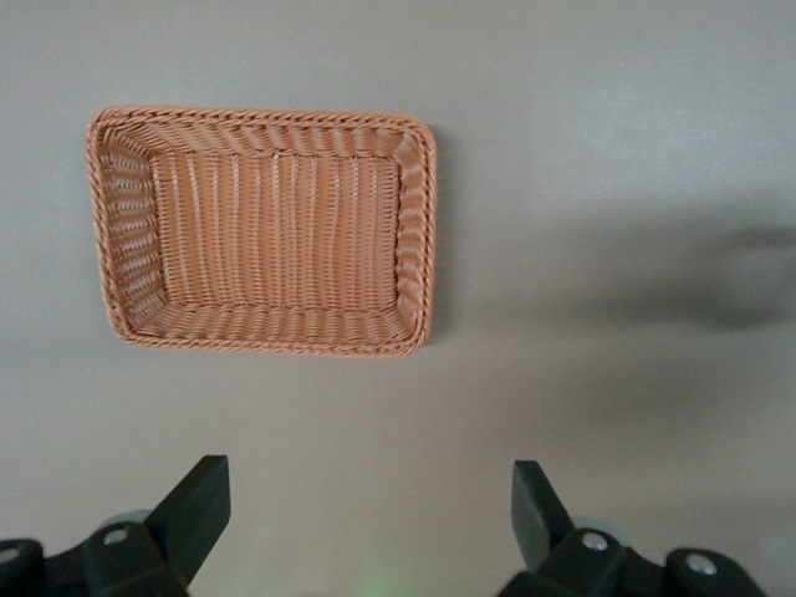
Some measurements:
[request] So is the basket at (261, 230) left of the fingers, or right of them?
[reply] left
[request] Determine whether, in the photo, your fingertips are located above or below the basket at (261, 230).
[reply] below
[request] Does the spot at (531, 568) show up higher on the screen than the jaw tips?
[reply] no
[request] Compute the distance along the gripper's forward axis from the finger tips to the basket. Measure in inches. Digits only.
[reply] 15.5
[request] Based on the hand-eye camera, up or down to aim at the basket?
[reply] up
